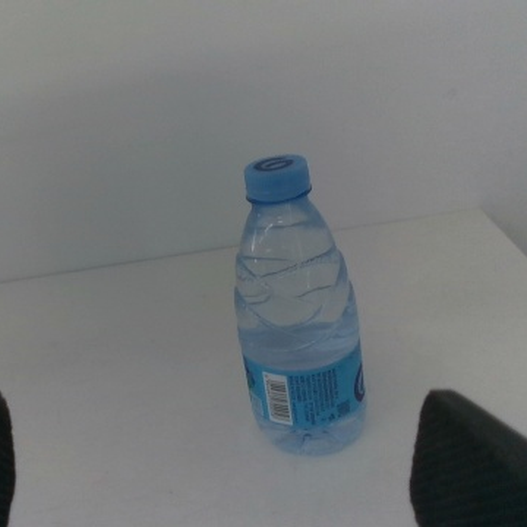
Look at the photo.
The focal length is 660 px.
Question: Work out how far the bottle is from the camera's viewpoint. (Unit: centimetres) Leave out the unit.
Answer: 32.9

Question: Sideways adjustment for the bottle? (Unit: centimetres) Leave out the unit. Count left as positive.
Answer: -5.0

